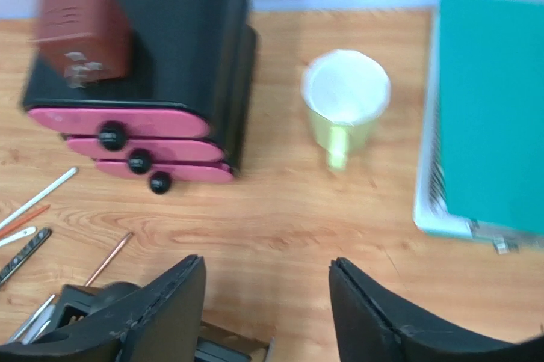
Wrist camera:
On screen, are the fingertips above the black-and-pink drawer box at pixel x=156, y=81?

No.

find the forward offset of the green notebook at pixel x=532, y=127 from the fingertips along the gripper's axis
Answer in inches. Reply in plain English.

10.3in or so.

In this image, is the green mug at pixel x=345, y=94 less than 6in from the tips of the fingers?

no

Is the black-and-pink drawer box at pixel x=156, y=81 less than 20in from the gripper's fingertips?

yes

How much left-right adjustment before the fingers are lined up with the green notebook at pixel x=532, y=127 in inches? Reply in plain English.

Best guess: 11.5in right.

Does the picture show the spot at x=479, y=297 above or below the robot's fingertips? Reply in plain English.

The spot at x=479, y=297 appears below the robot's fingertips in the picture.

